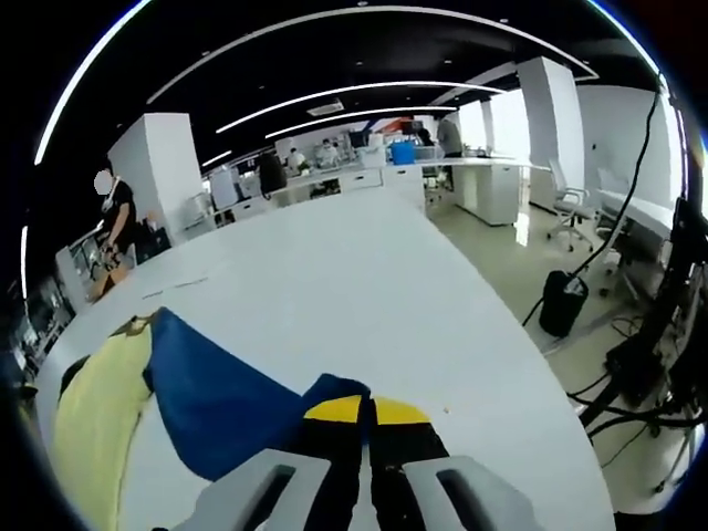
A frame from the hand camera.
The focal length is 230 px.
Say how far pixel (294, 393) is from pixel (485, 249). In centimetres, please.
~214.4 centimetres
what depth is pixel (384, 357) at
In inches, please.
~6.8 inches
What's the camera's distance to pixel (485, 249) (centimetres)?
~190.9 centimetres
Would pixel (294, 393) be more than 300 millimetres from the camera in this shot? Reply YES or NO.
NO
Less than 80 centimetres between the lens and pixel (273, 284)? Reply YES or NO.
YES
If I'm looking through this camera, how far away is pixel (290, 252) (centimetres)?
~40.5 centimetres
